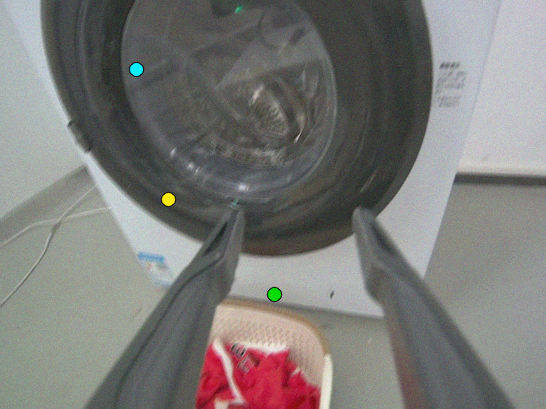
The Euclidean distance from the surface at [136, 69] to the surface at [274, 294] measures 19.5 inches.
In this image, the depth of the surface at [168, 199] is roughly 19.5 inches.
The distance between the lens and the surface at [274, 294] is 24.8 inches.
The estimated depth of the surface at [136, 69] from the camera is 15.9 inches.
